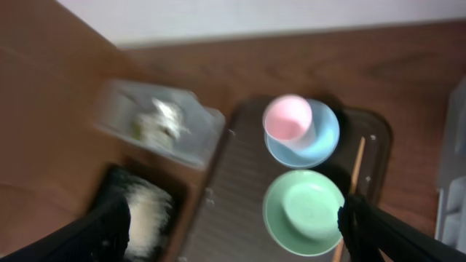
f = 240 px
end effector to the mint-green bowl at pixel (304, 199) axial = 23.5 centimeters.
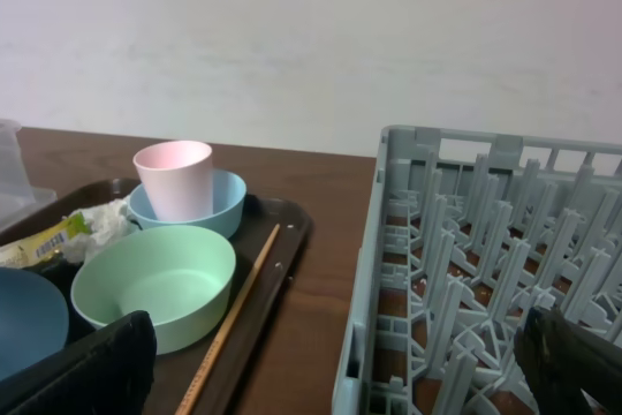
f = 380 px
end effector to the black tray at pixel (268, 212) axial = 33.3 centimeters.
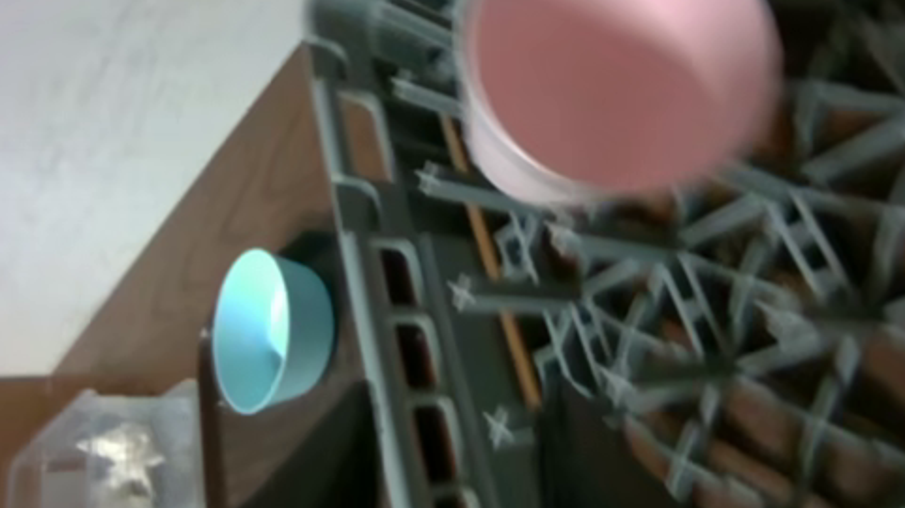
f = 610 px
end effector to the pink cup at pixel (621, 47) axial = 9.3 centimeters.
